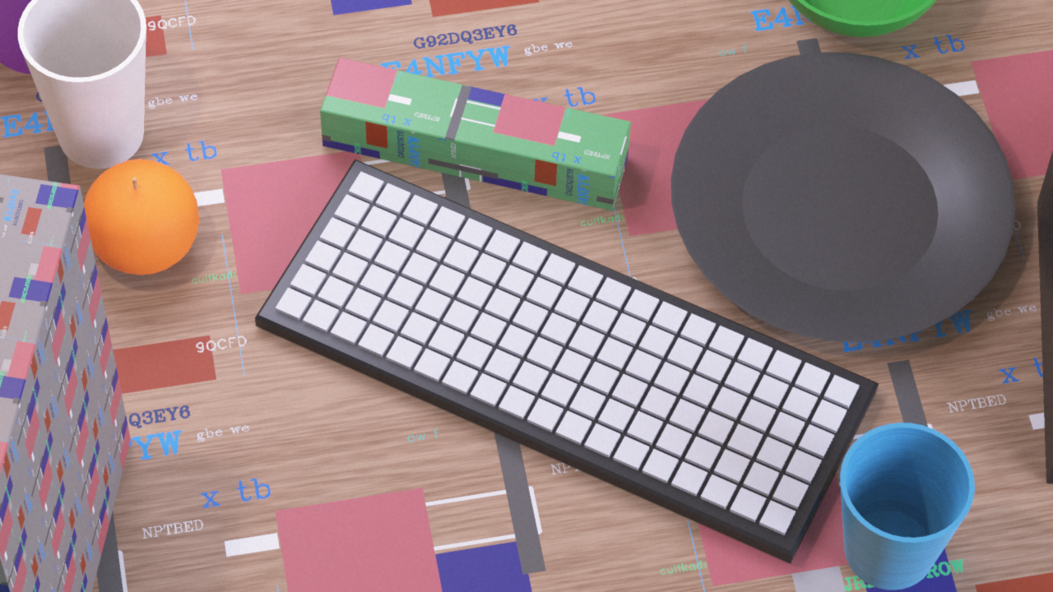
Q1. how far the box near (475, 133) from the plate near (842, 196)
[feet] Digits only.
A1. 0.8

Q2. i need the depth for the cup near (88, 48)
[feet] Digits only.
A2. 6.3

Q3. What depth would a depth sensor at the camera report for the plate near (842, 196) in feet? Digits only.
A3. 6.3

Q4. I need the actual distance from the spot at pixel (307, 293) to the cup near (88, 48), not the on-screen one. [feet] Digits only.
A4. 0.7

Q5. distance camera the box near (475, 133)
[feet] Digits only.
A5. 6.2

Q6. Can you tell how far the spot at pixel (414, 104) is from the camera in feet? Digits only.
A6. 6.2

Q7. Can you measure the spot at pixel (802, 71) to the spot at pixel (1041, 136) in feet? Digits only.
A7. 0.5

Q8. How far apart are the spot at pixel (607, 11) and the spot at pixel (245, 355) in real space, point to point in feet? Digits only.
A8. 1.1

